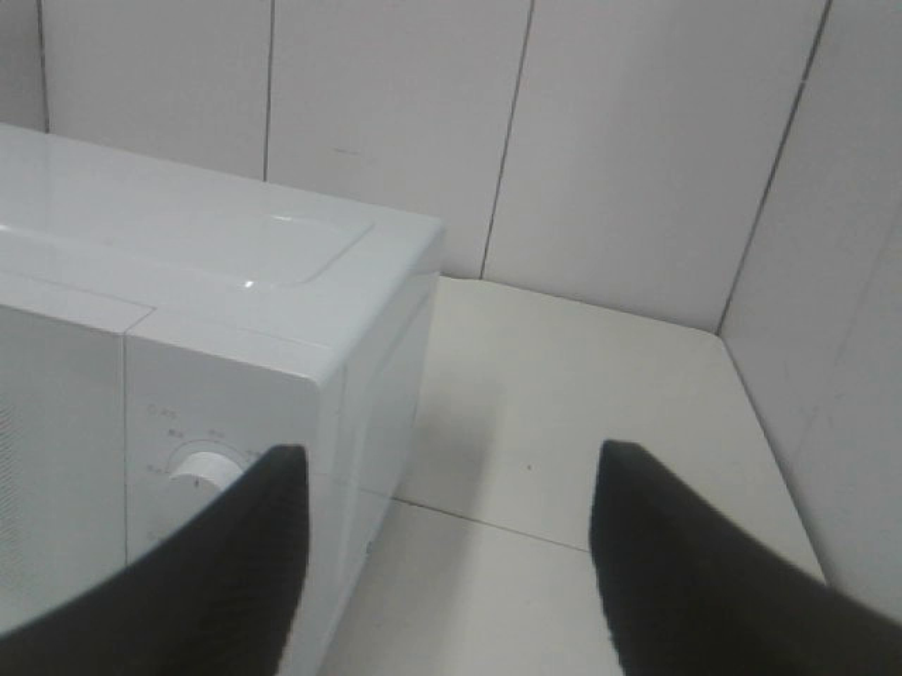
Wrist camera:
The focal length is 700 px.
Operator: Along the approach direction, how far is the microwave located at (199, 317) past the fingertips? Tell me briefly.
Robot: The approach depth from the fingertips to the microwave located at (199, 317) is about 8.5 in.
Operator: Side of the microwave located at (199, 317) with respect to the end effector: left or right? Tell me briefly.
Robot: Compared with the jaws, the microwave located at (199, 317) is off to the left.
